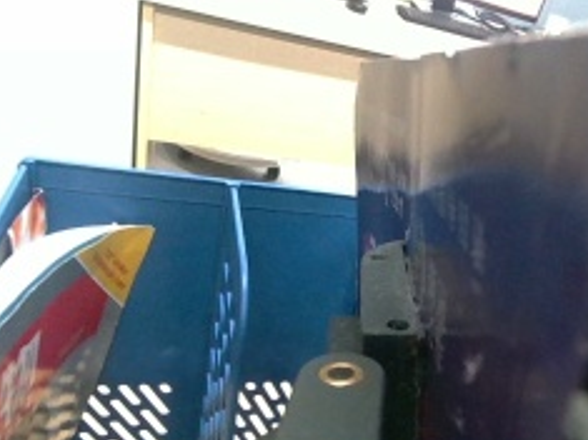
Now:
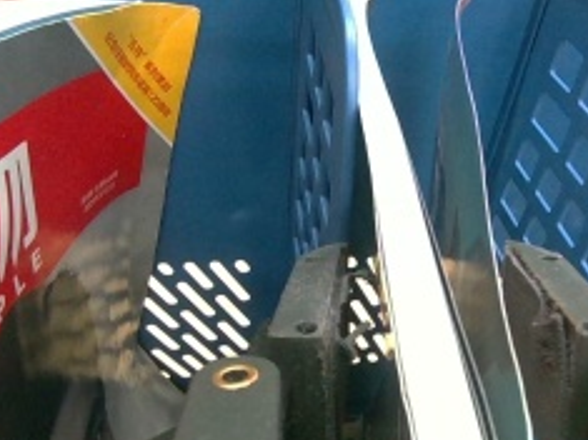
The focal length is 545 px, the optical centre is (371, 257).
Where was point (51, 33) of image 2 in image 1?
[65, 266]
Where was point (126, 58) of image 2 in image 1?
[102, 261]
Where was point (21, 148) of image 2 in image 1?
[37, 334]
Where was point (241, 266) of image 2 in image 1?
[164, 388]
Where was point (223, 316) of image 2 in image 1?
[145, 426]
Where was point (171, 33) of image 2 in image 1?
[134, 241]
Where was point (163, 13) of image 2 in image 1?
[132, 232]
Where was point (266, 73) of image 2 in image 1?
[196, 263]
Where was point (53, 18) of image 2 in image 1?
[67, 256]
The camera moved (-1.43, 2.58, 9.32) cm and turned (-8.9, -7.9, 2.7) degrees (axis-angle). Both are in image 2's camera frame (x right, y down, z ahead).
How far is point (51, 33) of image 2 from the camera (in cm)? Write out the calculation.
Match in image 1: (65, 266)
Lens distortion: small
Without the rotation = (65, 266) rotated by (8.9, 7.9, -2.7) degrees = (154, 195)
Disparity in y = 195 - 33 = 162 px
Pixels from centre = 195 - 257 = -62 px
Depth = (focal length × move down - pixels from centre × move ahead) / disparity = (545 × 2.58 - (-62) × 9.32) / 162 = (1406.1 - (-577.84)) / 162 = 1983.94 / 162 = 12.2 cm
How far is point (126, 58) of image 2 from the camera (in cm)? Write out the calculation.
Match in image 1: (102, 261)
Lens distortion: small
Without the rotation = (102, 261) rotated by (8.9, 7.9, -2.7) degrees = (187, 188)
Disparity in y = 188 - 58 = 130 px
Pixels from centre = 188 - 257 = -69 px
Depth = (focal length × move down - pixels from centre × move ahead) / disparity = (545 × 2.58 - (-69) × 9.32) / 130 = (1406.1 - (-643.08)) / 130 = 2049.18 / 130 = 15.8 cm
